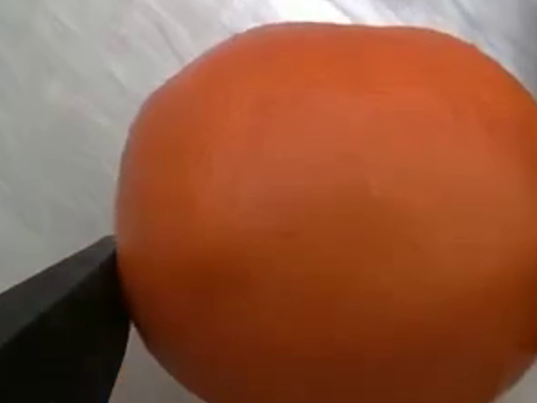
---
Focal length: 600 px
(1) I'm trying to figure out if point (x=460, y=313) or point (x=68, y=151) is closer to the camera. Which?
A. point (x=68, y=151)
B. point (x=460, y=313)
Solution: B.
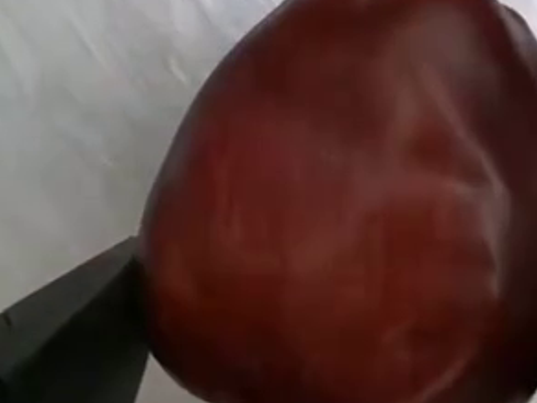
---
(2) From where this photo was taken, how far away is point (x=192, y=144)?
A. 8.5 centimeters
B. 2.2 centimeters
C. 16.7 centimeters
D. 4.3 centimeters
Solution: A.
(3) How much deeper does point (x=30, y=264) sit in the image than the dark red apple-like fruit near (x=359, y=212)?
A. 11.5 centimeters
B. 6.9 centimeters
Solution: B.
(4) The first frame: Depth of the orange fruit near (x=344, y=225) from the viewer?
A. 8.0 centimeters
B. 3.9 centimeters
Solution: A.
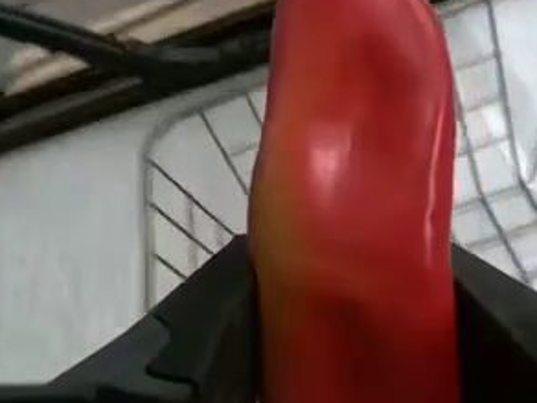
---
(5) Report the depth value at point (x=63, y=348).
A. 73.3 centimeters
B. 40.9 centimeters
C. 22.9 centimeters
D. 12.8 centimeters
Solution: B.
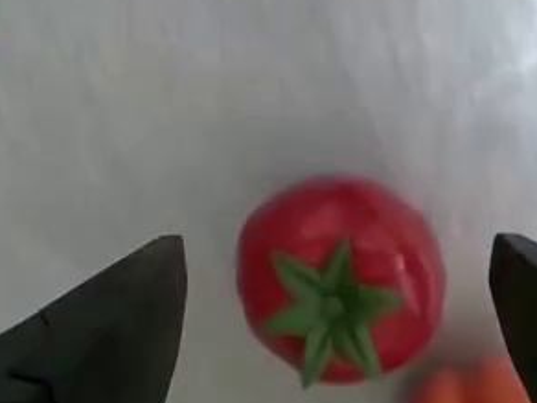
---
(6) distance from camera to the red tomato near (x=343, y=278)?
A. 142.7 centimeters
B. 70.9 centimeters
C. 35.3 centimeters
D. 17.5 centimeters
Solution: D.
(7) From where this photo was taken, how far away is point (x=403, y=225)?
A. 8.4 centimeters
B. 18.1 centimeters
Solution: B.
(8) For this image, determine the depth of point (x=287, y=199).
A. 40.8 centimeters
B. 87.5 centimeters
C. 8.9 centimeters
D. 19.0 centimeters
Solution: D.
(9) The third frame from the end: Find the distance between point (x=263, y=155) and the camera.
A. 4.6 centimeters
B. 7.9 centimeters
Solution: B.
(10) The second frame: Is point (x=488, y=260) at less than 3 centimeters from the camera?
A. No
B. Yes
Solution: A.
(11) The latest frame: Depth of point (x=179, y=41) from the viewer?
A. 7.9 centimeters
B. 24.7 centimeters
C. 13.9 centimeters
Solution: B.
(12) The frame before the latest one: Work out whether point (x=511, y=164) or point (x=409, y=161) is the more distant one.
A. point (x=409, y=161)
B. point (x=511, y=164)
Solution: B.
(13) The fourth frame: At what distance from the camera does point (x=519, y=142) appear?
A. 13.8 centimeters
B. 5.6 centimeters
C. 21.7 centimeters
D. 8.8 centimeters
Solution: C.
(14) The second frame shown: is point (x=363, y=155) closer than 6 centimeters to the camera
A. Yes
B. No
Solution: B.
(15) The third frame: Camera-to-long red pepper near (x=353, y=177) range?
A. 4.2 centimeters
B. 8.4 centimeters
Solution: B.
